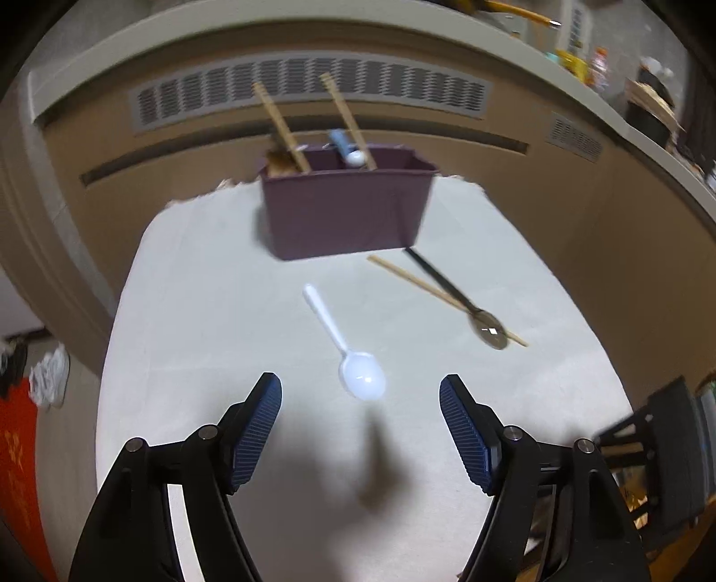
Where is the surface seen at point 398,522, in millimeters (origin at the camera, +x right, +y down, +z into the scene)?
(28, 157, 150)

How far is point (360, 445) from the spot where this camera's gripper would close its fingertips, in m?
0.092

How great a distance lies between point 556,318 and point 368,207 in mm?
274

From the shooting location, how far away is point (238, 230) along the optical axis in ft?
1.082

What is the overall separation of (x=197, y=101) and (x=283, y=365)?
0.378 metres

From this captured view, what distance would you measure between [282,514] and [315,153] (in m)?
0.346

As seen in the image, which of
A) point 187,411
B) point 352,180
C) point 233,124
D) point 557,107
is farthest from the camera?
point 557,107

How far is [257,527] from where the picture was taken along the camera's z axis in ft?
0.445

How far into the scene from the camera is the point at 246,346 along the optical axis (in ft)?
0.753

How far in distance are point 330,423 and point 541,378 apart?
8.51 inches

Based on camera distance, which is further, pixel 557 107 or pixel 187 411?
pixel 557 107

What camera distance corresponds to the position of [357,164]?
0.277 m

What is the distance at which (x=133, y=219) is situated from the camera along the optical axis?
1.163 feet

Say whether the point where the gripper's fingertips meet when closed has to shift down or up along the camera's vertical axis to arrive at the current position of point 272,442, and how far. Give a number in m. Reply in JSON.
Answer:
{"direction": "down", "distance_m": 0.070}

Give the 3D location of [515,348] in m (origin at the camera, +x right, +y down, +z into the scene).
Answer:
(0.166, 0.049, 0.256)

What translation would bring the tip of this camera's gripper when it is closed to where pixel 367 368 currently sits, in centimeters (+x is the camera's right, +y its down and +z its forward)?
(0.7, 2.1, 9.8)

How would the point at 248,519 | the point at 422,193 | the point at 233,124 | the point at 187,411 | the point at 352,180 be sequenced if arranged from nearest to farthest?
the point at 248,519 → the point at 187,411 → the point at 352,180 → the point at 422,193 → the point at 233,124

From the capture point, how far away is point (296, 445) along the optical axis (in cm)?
18.2

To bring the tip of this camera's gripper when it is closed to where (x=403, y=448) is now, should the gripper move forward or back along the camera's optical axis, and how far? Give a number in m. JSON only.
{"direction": "forward", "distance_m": 0.057}

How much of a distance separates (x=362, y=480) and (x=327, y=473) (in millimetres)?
26

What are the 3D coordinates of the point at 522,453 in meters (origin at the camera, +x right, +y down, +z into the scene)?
(0.047, 0.044, 0.061)

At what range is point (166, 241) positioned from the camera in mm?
308

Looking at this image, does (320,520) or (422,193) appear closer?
(320,520)

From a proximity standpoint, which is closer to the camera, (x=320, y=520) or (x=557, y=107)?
(x=320, y=520)

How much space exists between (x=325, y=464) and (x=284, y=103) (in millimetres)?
434

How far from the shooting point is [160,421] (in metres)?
0.172

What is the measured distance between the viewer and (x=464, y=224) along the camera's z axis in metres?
0.390
